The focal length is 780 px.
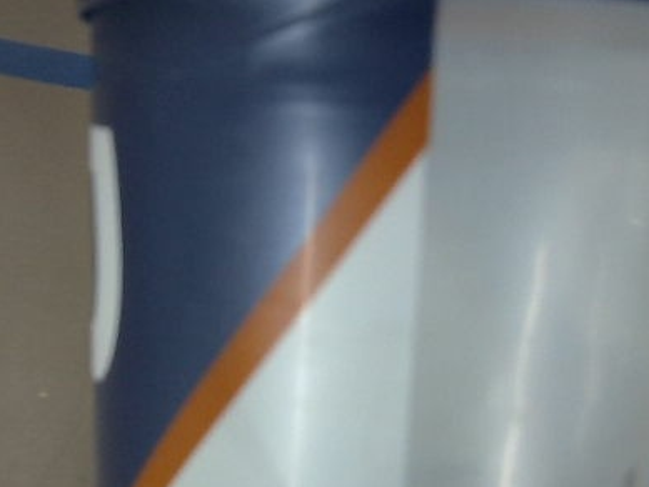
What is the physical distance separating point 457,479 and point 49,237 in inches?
6.50

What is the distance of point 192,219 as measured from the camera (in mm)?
91

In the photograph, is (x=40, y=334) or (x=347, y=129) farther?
(x=40, y=334)

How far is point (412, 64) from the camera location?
8.6cm

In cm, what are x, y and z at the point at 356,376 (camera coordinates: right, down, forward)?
(0.4, 1.5, 9.0)

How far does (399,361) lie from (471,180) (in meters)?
0.022

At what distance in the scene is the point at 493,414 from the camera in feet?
0.313

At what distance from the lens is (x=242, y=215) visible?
3.49 inches

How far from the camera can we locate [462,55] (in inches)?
3.42

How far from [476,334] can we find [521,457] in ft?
0.062

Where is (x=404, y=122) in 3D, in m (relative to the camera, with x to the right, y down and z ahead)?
(0.009, -0.013, 0.087)

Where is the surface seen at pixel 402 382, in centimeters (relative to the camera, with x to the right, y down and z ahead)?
(0.9, 1.6, 9.1)

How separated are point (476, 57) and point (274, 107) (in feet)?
0.074

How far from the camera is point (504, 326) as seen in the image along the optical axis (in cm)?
9.4

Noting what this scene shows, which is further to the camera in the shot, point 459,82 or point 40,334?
point 40,334

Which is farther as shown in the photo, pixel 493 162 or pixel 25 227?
pixel 25 227

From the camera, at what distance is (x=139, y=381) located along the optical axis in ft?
0.320

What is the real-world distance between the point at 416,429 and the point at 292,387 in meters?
0.016

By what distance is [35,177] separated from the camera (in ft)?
0.729

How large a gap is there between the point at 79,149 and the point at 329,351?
0.157m

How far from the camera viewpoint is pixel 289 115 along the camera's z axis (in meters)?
0.086
